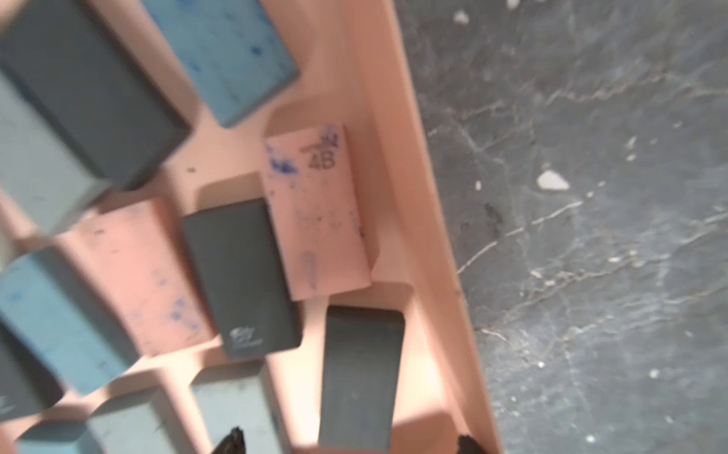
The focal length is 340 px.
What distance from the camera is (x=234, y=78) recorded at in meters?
0.092

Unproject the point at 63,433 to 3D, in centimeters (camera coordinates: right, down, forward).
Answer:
(-11.5, 7.4, 12.3)

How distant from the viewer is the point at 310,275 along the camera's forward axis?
0.337 feet

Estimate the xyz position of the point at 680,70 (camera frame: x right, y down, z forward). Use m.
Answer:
(0.086, -0.039, 0.099)

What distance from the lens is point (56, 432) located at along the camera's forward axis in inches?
4.87

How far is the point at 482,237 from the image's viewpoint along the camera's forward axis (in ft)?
0.359

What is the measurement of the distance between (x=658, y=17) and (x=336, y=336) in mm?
122

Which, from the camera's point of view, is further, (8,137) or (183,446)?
(183,446)

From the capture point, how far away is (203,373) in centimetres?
11.8

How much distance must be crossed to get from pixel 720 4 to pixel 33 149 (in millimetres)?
186

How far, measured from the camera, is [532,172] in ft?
0.345

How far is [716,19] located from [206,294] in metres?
0.157

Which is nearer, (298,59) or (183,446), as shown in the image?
(298,59)

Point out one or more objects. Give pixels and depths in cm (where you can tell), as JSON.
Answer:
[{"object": "dark grey eraser", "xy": [358, 379], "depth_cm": 11.4}, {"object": "box wall", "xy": [413, 215]}]

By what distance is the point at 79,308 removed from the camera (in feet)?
0.348

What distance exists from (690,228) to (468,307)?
0.229 feet

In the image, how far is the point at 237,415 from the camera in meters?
0.114
